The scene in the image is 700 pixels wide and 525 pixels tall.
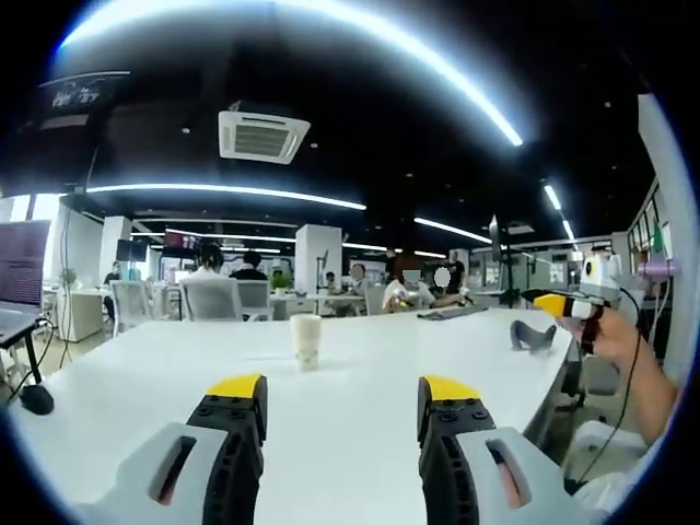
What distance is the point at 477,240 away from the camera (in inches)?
191.11

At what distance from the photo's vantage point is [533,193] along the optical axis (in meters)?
3.008

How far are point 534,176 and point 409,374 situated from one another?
3.897m

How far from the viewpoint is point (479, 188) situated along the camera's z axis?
10.804ft

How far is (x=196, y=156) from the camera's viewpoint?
2456 mm

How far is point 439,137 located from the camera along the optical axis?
7.341ft

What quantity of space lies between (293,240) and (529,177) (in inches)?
204.46

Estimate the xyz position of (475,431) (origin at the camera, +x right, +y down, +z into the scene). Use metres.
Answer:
(0.044, 0.055, 0.058)

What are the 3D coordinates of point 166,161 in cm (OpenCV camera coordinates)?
(-273.7, -169.8, 235.9)

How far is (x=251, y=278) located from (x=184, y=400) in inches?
78.05

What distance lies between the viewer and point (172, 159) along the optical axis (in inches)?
92.68

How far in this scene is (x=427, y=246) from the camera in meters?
5.229

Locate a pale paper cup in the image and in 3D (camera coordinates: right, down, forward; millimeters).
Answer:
(305, 341), at (-101, 159, 523)

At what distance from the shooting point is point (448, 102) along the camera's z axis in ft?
5.385

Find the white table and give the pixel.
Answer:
(131, 361)

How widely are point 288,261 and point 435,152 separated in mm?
4102

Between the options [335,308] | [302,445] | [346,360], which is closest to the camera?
[302,445]

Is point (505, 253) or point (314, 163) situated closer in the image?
point (505, 253)

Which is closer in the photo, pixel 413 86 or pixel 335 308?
pixel 413 86
